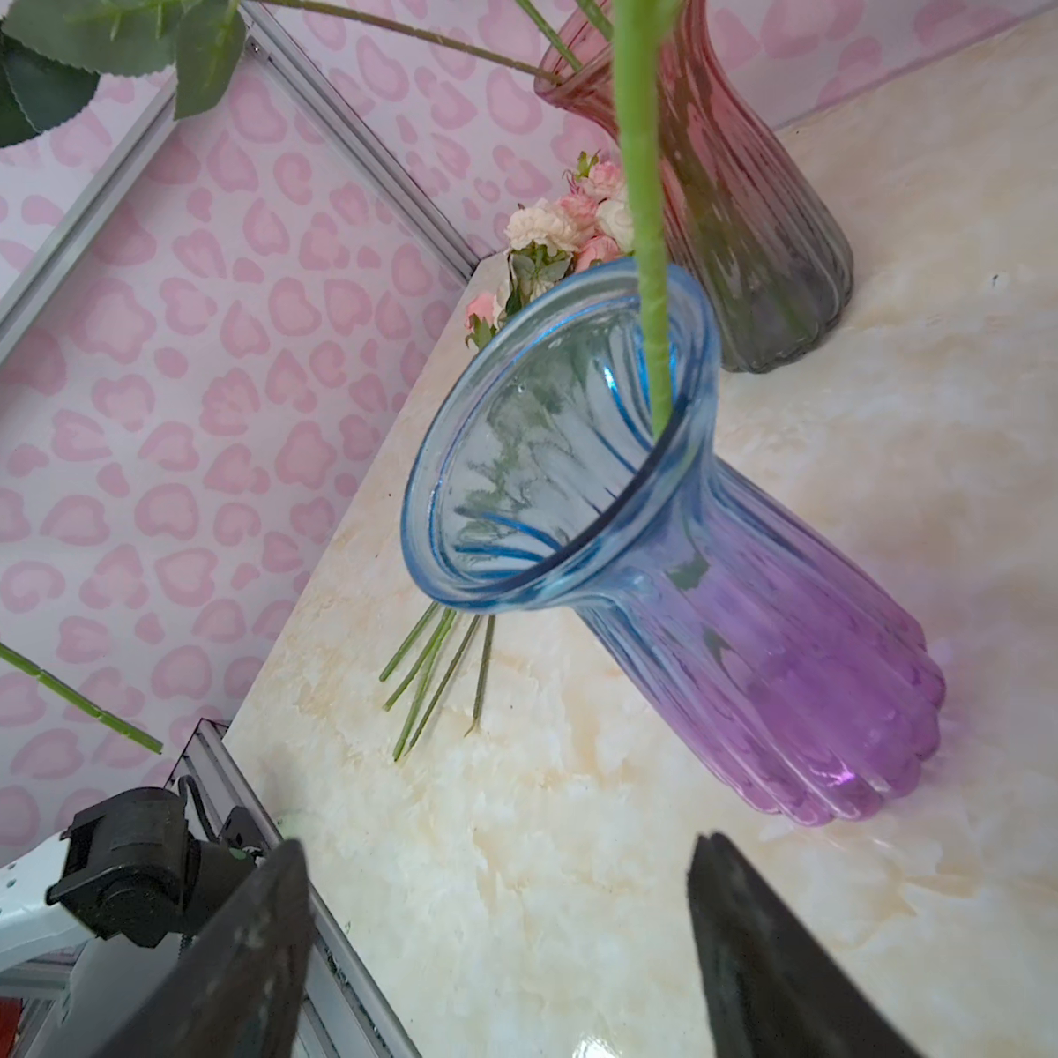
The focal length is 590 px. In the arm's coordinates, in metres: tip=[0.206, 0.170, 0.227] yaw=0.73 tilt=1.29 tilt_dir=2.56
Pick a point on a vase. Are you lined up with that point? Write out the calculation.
Vase: pixel (769, 589)
Going straight down, the gripper lands at: (894, 987)
Error right in the picture ≈ 0.035 m (measured parallel to the ground, though from here the point appears left of the landing spot)
Error up in the picture ≈ 0.080 m
Picture right, in the arm's axes = (cos(yaw), sin(yaw)) = (cos(0.73), sin(0.73)) = (0.745, 0.667)
Picture up, in the arm's axes = (-sin(yaw), cos(yaw)) = (-0.667, 0.745)
Move = error right × picture right + error up × picture up = 0.035 × (0.745, 0.667) + 0.080 × (-0.667, 0.745) = (-0.027, 0.083) m
New position = tip + move = (0.206, 0.170) + (-0.027, 0.083) = (0.179, 0.253) m
Length of the move = √((-0.027)² + 0.083²) = 0.087 m
Lined up (within 0.02 m)? 0.087 ≥ 0.02, so no
